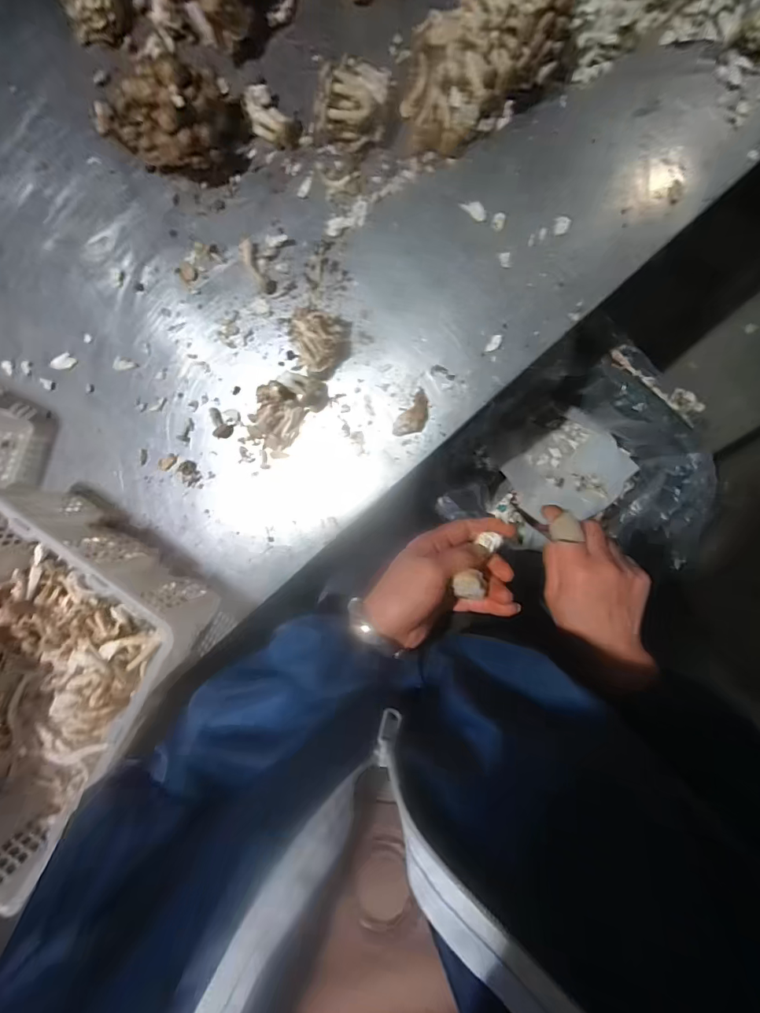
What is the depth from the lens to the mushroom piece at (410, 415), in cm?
61.3
